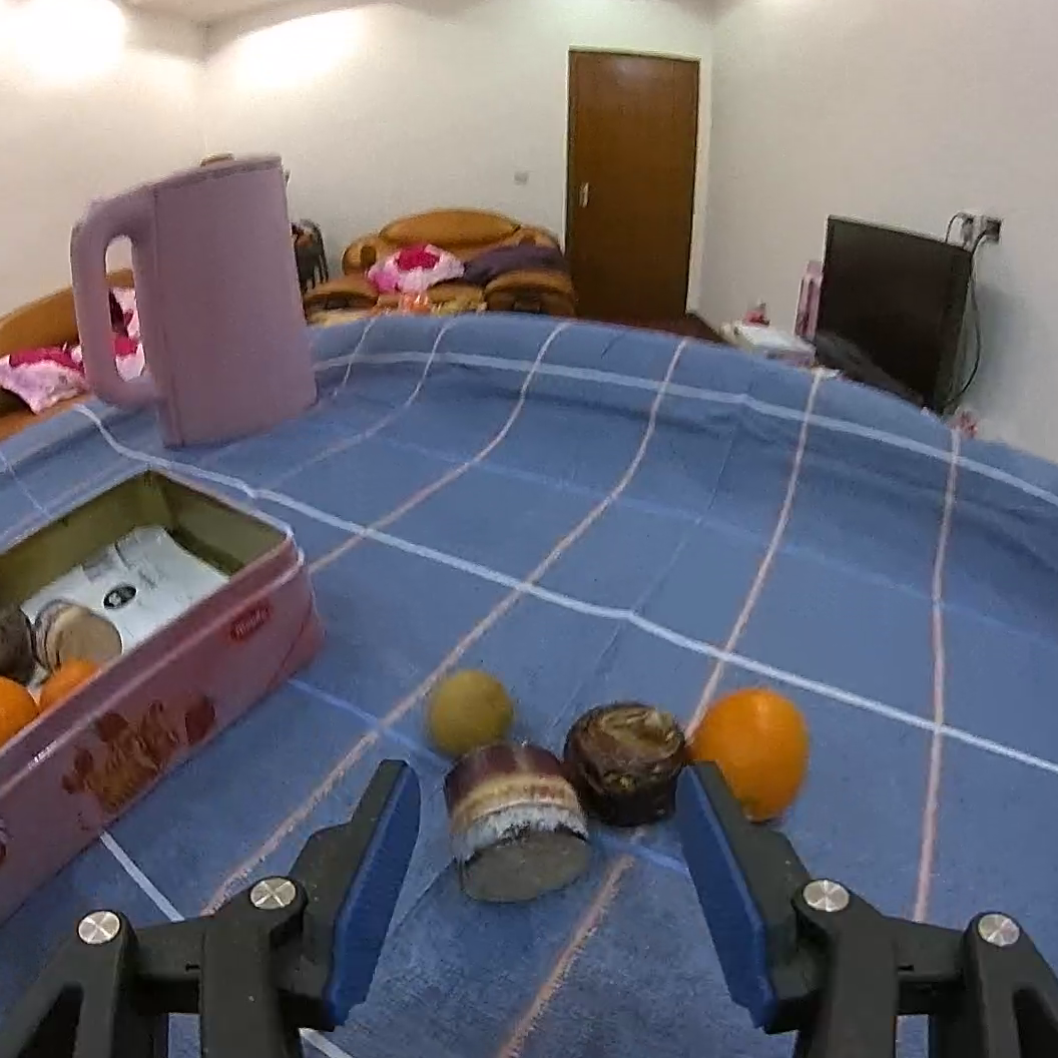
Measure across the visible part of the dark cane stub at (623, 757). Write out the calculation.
Physical size ≈ 3.6 cm
Edge pixels: (602, 822), (642, 703)
Apparent size = sqrt((642 - 602)^2 + (822 - 703)^2) = 126 px
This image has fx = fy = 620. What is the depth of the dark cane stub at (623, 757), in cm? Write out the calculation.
Distance = focal length * physical size / apparent size = 620 * 3.6 / 126 = 17.7 cm
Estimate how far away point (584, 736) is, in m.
0.17
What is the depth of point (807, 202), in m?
2.04
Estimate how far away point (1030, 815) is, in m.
0.16
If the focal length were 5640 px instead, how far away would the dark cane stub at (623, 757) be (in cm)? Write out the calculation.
Distance = focal length * physical size / apparent size = 5640 * 3.6 / 126 = 161.1 cm
